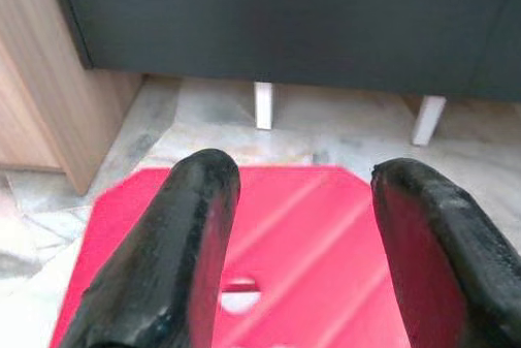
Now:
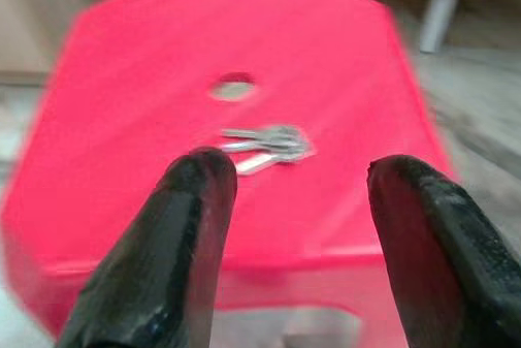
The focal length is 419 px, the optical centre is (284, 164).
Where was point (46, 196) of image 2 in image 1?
out of view
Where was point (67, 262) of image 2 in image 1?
out of view
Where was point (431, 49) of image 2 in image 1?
[423, 142]
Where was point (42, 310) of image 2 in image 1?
out of view
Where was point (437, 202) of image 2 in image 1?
on the gripper
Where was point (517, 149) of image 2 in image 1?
hidden
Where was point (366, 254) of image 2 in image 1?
out of view
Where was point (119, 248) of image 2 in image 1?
on the gripper
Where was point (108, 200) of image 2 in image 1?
out of view
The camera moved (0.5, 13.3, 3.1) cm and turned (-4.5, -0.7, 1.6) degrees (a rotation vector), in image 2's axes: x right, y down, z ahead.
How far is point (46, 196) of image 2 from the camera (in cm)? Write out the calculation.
Match in image 1: out of view, so can't triangulate
Depth ≈ 23.7 cm
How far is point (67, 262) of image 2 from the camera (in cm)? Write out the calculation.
Match in image 1: out of view, so can't triangulate
Depth ≈ 21.3 cm
